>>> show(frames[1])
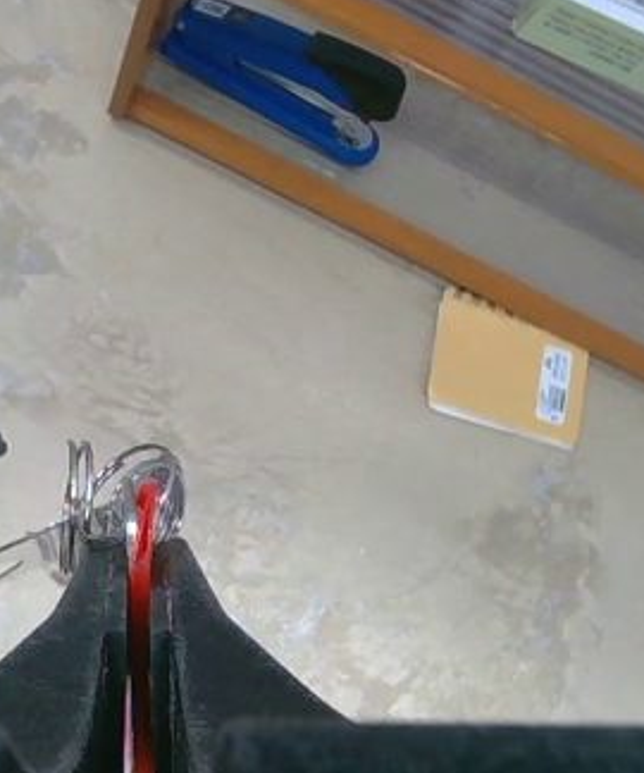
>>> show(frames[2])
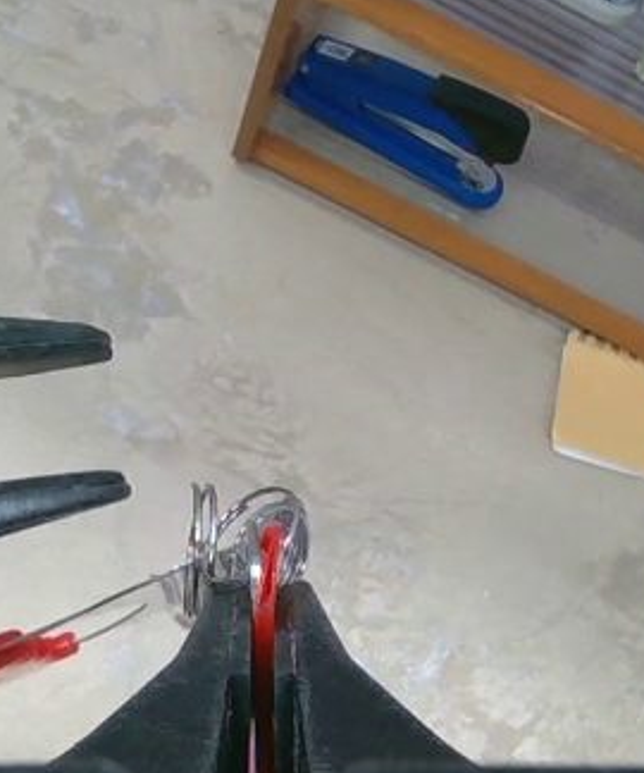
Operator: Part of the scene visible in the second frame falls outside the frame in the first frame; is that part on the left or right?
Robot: Left.
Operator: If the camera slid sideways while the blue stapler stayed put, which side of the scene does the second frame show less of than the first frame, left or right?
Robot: Right.
